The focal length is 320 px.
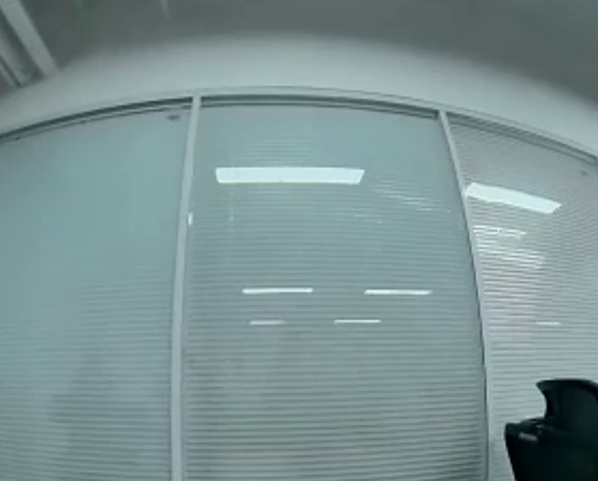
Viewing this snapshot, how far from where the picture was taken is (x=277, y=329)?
987 mm

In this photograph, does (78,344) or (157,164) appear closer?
(78,344)

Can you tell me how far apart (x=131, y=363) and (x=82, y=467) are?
15.24 inches

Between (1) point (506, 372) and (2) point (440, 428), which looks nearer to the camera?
(2) point (440, 428)

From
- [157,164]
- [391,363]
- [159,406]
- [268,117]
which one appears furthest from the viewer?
[268,117]

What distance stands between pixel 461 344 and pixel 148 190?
1.251m

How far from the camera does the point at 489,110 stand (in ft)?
5.075

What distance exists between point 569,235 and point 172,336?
5.599 ft

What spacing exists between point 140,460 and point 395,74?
1.904 metres

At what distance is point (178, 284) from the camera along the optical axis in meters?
1.021

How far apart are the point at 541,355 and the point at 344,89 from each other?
1349mm

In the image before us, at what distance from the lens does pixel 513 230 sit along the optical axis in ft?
4.111

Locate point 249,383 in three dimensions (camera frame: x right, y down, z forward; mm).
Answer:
(-150, 425, 904)

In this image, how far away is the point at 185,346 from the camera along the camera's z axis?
938mm

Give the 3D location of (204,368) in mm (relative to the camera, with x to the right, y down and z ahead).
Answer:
(-293, 380, 913)

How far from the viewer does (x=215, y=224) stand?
113.4 centimetres

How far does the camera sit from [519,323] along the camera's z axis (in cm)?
107.6

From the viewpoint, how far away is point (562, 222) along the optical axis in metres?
1.323

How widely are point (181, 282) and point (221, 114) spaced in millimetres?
739

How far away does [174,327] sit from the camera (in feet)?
3.139

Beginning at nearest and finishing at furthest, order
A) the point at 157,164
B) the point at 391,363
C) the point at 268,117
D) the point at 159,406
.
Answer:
the point at 159,406
the point at 391,363
the point at 157,164
the point at 268,117

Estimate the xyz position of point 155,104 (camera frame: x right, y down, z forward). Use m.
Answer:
(-0.599, -0.617, 1.378)

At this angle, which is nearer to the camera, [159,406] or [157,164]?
[159,406]
